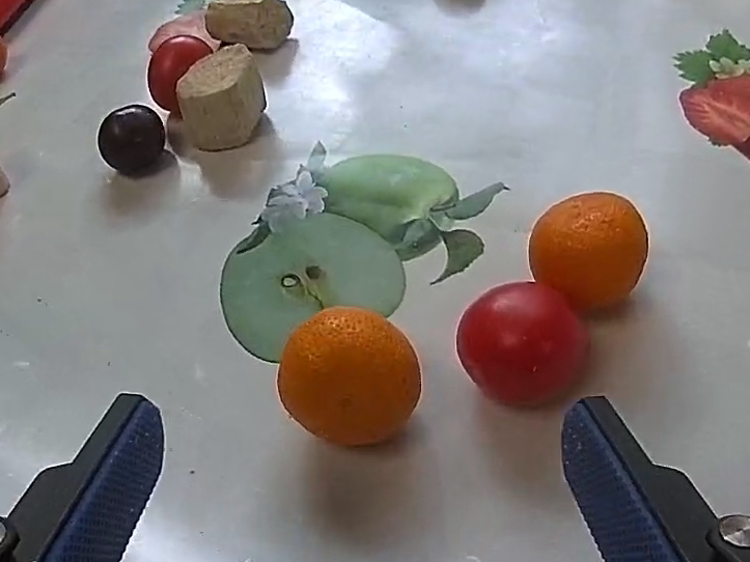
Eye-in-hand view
If a tape measure were stretched from the red tomato @ <520, 341> to the green fruit @ <318, 261>, which way would it unroll in the image, right or left?
(A) right
(B) left
B
Which way does the orange @ <346, 378> slide in the picture if it's pulled away from the red tomato @ <520, 341>, left or right?
(A) left
(B) right
A
If I tell someone to run a cable straight from the camera to one object, which needs more cable, the green fruit @ <318, 261> or the orange @ <346, 378>?
(A) the orange
(B) the green fruit
B
